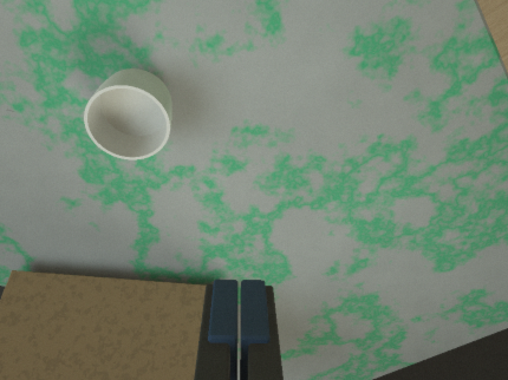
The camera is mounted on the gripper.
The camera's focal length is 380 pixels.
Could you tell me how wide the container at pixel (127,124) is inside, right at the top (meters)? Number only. 0.036
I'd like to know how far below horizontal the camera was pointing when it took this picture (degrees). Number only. 51
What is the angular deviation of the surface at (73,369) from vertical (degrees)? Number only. 18
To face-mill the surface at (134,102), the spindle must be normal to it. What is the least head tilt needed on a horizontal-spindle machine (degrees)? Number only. 90
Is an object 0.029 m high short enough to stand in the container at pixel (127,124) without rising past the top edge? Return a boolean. False
